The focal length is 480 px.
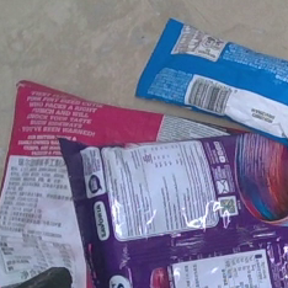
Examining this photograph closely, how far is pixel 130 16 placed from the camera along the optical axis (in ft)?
1.239

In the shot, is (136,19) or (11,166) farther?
(136,19)

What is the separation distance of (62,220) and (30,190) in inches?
1.41

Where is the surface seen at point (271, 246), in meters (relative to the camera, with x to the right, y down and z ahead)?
(0.079, 0.064, 0.287)

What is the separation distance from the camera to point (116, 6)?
15.03 inches

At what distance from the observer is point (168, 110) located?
1.169 feet

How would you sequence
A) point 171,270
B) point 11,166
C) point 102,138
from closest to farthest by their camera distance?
1. point 171,270
2. point 102,138
3. point 11,166

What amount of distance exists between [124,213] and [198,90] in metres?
0.104

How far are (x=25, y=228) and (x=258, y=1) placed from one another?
0.753ft

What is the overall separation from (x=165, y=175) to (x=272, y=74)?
3.91 inches

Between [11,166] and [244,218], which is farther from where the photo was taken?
[11,166]

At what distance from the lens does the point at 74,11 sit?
1.275 feet

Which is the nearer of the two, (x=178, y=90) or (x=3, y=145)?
(x=178, y=90)

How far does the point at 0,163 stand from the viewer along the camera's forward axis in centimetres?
37.8

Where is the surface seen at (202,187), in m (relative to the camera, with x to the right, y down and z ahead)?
(0.035, 0.026, 0.287)

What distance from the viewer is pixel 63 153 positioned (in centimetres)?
27.5

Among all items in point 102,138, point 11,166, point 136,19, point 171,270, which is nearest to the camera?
point 171,270

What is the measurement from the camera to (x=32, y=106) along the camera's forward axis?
0.355m

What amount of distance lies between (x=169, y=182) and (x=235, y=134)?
6.2cm

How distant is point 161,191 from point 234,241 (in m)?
0.054

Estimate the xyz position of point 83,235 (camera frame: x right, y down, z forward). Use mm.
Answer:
(-32, 50, 267)

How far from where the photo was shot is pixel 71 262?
311mm

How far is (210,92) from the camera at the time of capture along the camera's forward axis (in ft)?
1.064
